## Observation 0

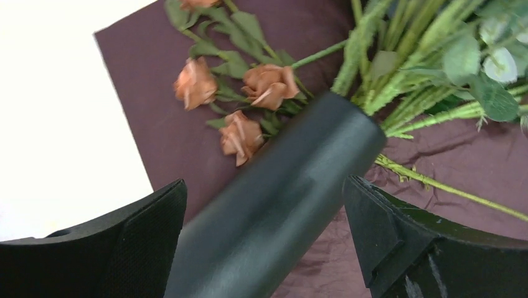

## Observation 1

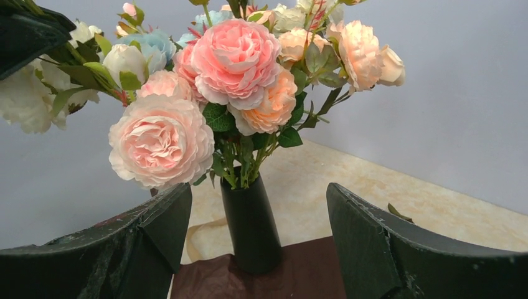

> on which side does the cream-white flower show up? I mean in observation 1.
Left.
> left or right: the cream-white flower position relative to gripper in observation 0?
Right.
